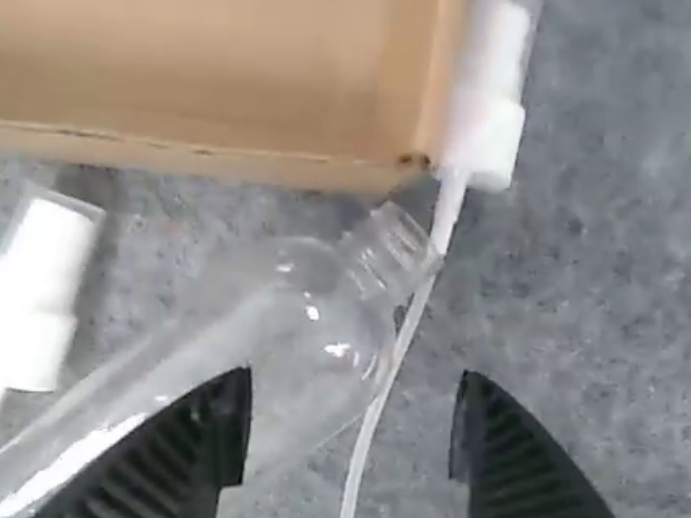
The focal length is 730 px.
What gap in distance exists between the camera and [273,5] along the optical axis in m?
0.20

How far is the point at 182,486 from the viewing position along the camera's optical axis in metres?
0.10

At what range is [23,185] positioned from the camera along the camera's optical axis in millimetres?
196

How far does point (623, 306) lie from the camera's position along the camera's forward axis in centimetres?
19.6

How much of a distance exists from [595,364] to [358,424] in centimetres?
6.5

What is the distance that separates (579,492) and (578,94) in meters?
0.13

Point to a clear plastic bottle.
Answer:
(277,333)

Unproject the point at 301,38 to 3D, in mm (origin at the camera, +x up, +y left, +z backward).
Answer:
(60, 12, -199)

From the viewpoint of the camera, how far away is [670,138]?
19.9cm

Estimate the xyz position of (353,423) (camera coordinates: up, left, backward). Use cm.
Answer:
(-4.3, -0.2, -19.1)

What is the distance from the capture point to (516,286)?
19.6 centimetres

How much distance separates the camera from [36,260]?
7.17 inches

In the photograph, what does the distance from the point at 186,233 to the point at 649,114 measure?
128mm

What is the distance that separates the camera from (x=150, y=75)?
0.20m

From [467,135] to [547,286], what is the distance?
0.05 metres
